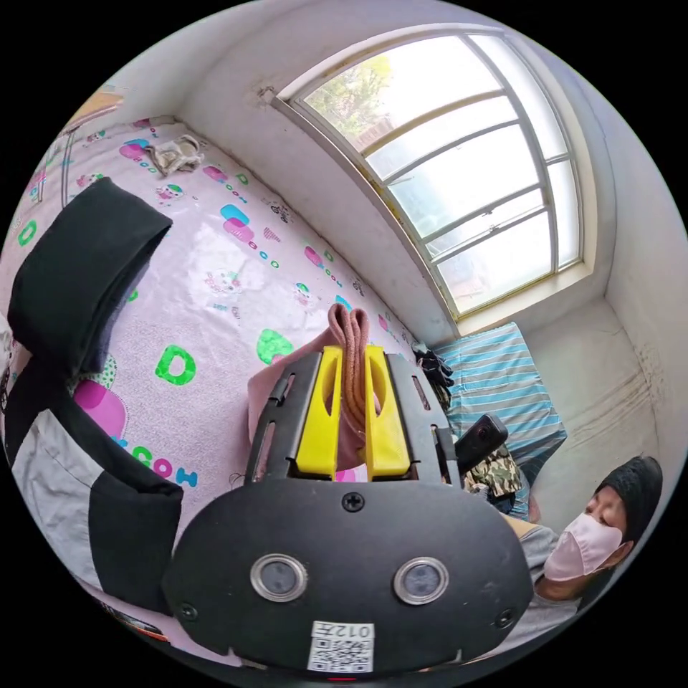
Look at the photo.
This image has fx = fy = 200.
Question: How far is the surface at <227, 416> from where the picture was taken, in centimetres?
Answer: about 49.1 centimetres

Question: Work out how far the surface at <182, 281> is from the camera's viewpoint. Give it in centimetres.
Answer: about 50.7 centimetres

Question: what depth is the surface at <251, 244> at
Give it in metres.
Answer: about 0.837 metres

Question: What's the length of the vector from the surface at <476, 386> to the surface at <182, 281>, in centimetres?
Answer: about 245.7 centimetres

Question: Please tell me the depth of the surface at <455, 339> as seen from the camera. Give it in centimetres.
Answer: about 245.9 centimetres

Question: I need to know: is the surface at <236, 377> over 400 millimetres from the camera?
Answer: yep

